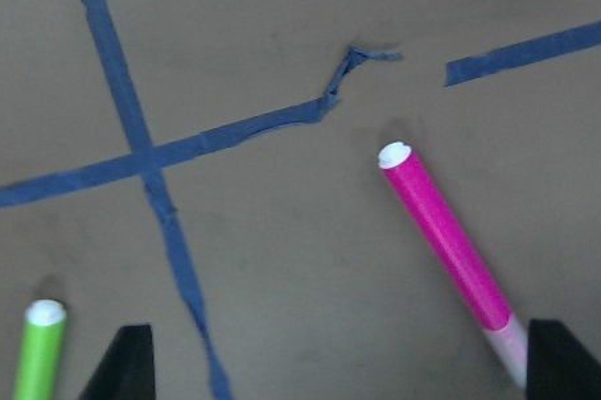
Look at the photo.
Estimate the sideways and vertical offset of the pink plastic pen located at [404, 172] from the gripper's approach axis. Shift 3.6 cm right and 2.5 cm up.
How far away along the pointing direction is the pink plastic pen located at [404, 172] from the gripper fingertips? 10.3 cm ahead.
